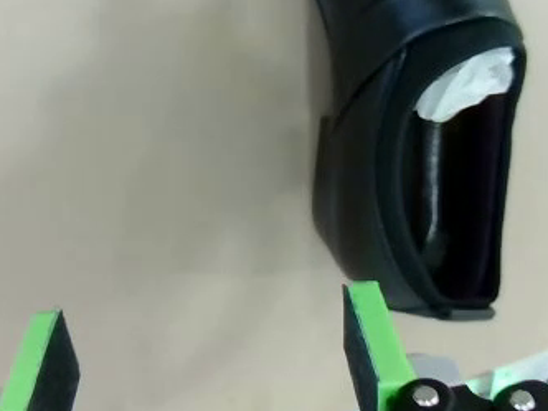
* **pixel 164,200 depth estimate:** 281 mm
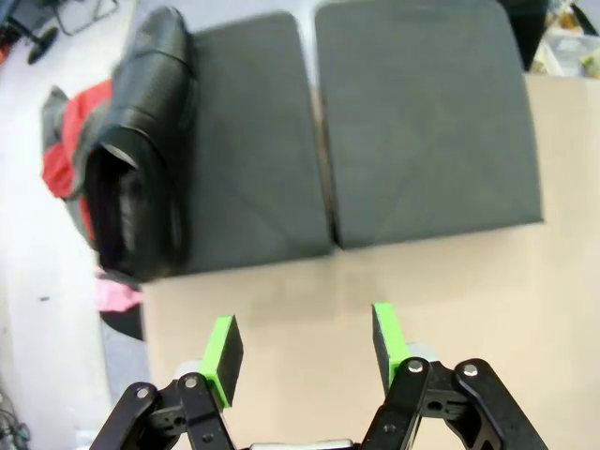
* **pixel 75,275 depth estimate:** 1403 mm
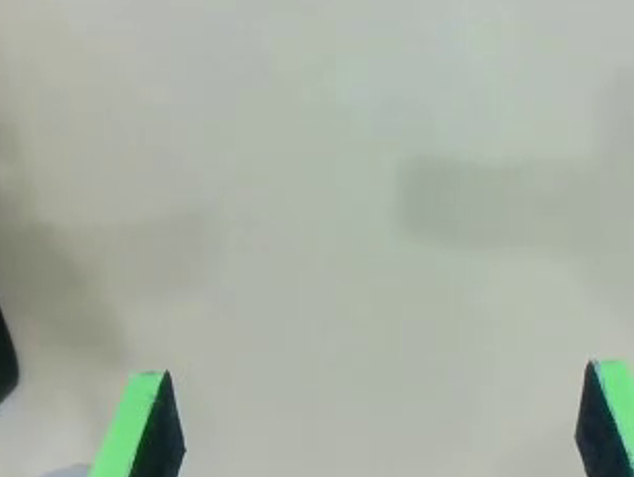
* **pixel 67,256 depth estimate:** 353 mm
